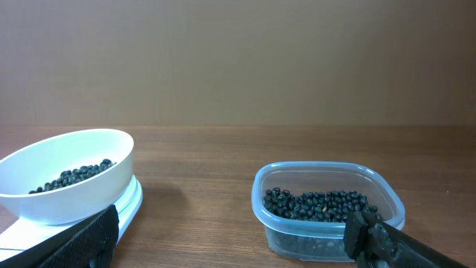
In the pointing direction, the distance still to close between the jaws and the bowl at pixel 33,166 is 22.1 cm.
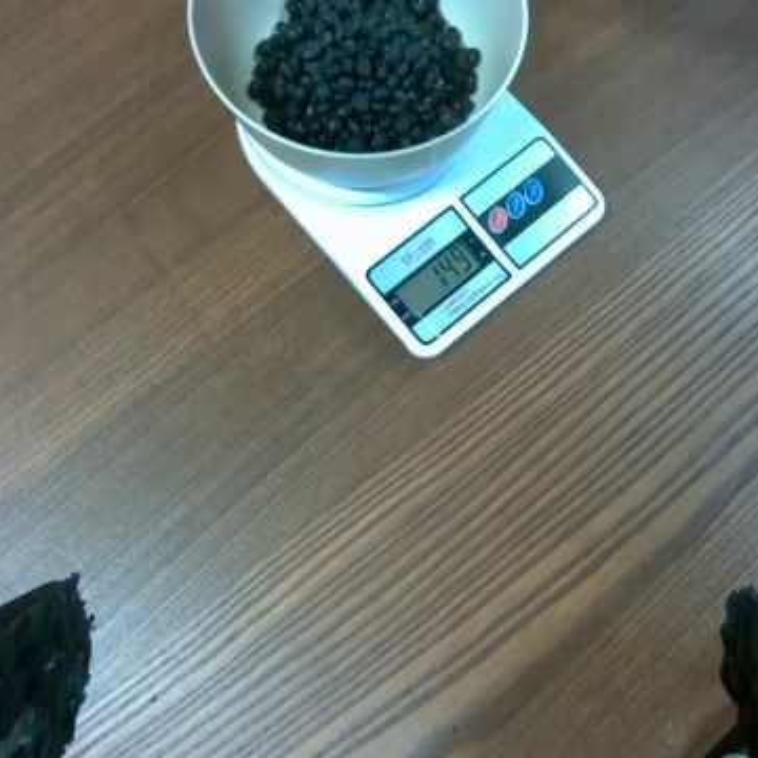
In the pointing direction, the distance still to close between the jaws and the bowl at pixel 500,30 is 34.1 cm.
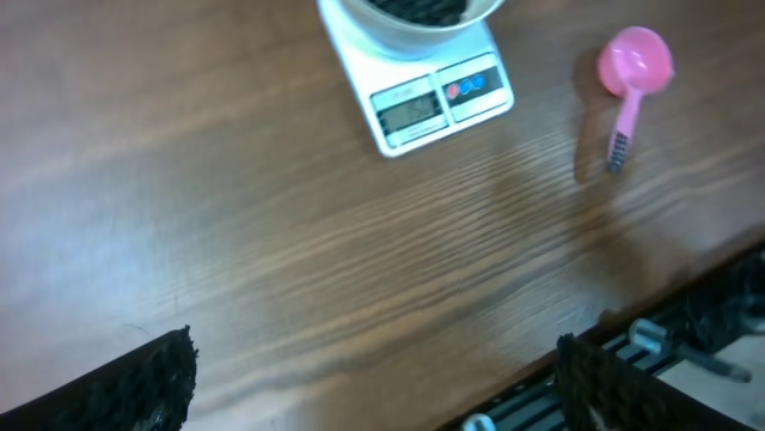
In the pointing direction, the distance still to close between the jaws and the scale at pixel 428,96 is 32.1 cm.
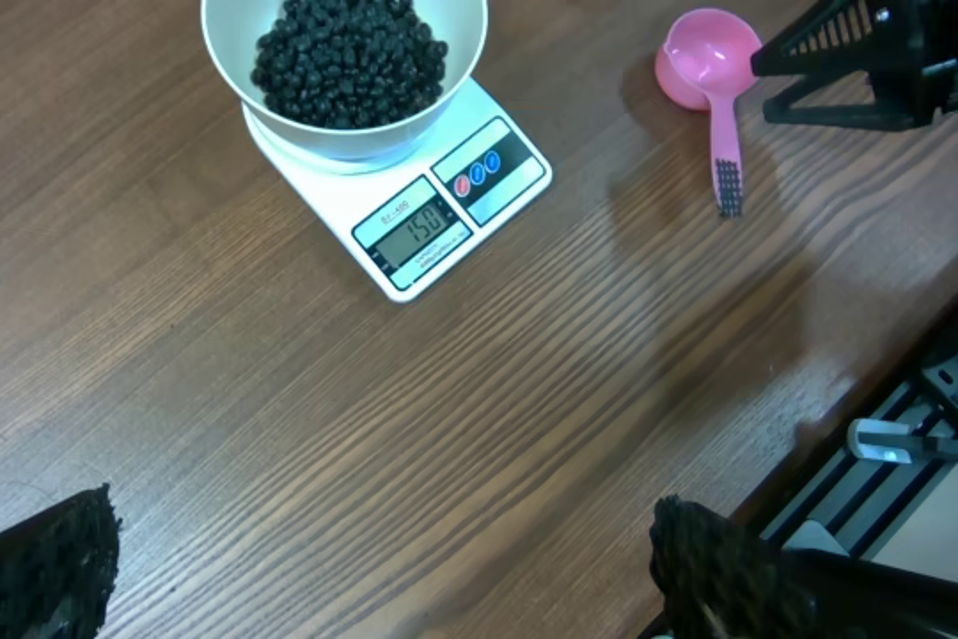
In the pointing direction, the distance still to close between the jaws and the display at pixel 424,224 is 31.3 cm.
